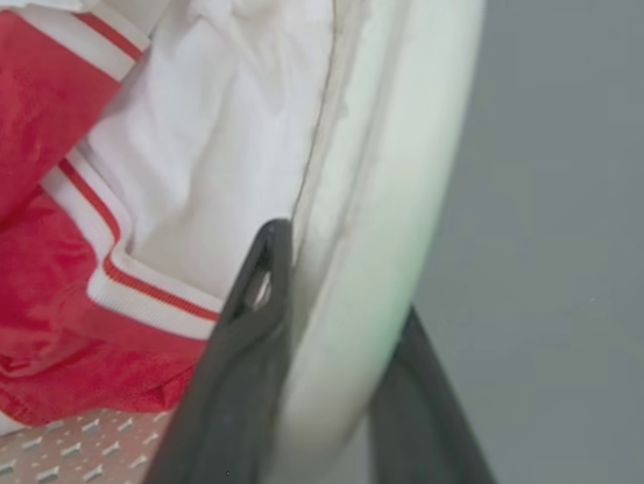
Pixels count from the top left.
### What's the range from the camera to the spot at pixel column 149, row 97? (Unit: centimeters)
Around 17.8 centimeters.

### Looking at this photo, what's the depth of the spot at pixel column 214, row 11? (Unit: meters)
Around 0.181 meters.

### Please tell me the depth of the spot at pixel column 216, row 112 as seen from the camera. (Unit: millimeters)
Around 183 millimeters.

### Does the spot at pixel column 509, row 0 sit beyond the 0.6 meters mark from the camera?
No.

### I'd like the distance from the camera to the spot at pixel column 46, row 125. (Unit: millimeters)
Around 167 millimeters.

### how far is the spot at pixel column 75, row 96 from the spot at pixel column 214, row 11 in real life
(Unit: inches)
Around 2.0 inches.

